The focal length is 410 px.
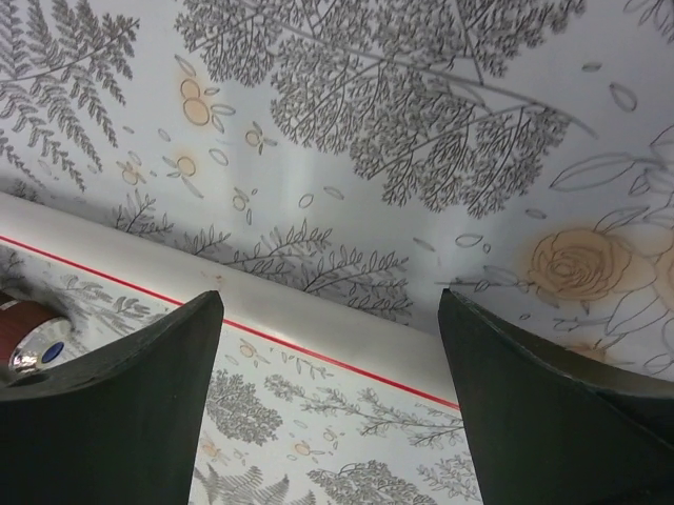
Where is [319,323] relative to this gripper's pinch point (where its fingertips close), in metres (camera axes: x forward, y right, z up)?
(0.011, -0.004, -0.009)

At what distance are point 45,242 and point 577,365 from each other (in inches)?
8.68

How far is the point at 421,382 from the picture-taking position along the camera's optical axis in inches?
5.95

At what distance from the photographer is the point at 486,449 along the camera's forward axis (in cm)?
10.6

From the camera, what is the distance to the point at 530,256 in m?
0.134

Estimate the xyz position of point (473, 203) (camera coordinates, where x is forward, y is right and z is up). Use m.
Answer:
(0.132, 0.044, 0.016)

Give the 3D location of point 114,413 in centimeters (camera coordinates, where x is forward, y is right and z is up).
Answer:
(7.6, -4.1, -3.0)

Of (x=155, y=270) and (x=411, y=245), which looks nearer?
(x=411, y=245)

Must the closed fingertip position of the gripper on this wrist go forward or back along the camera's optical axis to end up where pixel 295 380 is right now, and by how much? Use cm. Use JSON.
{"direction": "forward", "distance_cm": 5.8}

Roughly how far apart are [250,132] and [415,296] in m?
0.086

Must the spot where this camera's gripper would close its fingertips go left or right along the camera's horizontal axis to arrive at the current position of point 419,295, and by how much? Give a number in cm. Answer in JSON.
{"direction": "right", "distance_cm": 3.4}

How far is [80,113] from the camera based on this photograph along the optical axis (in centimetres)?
17.4

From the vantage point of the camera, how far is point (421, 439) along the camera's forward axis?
0.195 metres

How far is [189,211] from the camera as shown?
0.179m

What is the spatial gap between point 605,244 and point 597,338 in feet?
0.117

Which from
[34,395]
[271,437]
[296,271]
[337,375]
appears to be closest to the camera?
[34,395]

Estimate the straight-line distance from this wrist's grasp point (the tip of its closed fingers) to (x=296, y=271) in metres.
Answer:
0.029

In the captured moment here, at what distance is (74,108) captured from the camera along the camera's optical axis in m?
0.174

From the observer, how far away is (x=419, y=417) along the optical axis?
0.617 feet

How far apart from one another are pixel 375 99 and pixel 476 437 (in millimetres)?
103

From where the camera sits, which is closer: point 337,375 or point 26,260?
point 337,375

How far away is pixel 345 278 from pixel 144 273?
0.089m

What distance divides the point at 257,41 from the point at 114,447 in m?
0.120

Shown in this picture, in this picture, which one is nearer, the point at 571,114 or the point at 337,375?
the point at 571,114

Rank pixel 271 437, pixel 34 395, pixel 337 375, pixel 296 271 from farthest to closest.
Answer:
pixel 271 437, pixel 337 375, pixel 296 271, pixel 34 395

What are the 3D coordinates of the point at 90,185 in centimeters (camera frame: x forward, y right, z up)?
(19.4, -11.6, 3.2)

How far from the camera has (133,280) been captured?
0.599ft
